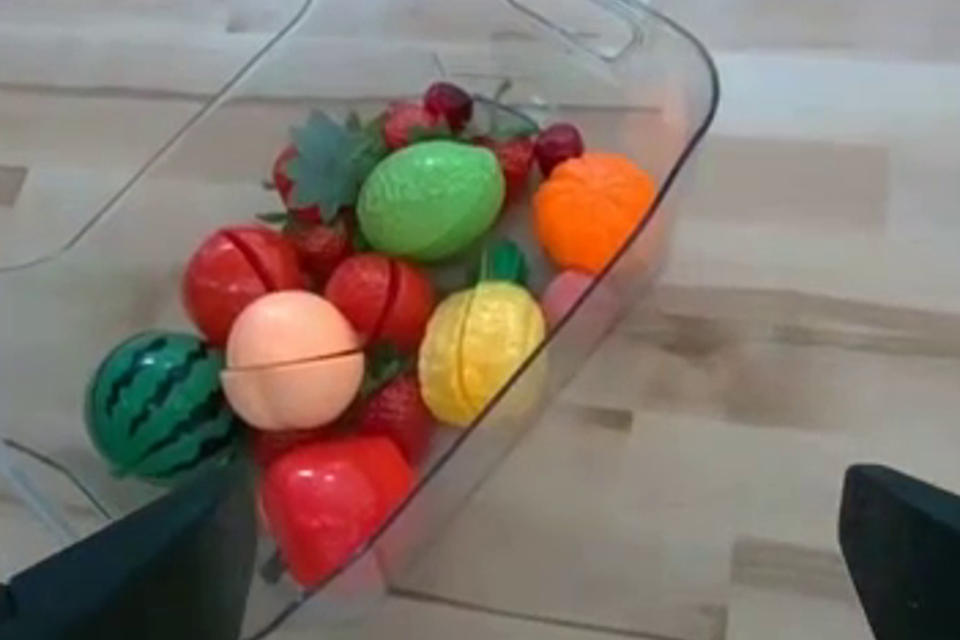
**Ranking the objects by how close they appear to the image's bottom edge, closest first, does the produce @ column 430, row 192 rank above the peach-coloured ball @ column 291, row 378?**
no

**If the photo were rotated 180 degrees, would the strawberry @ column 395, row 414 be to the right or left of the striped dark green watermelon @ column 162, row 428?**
left

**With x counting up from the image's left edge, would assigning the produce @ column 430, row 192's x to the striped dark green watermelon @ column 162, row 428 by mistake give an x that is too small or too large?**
too large

